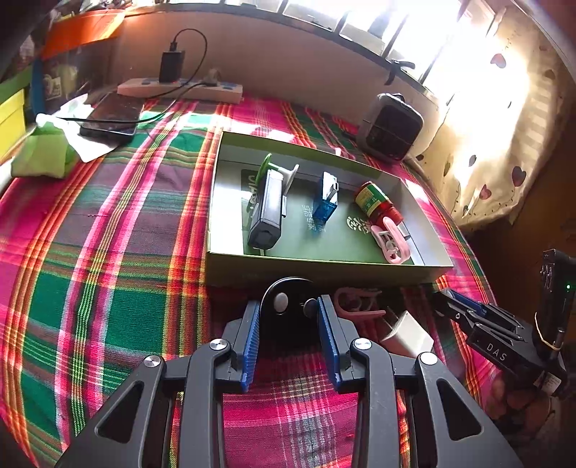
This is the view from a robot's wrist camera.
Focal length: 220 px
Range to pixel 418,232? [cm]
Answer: About 24.7cm from the camera.
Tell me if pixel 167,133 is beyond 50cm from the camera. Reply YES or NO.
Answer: NO
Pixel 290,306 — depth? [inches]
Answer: 4.6in.
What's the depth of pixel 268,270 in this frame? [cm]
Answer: Depth: 12.7cm.
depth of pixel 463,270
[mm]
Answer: Roughly 273mm from the viewpoint.
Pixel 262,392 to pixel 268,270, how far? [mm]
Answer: Best guess: 72mm.
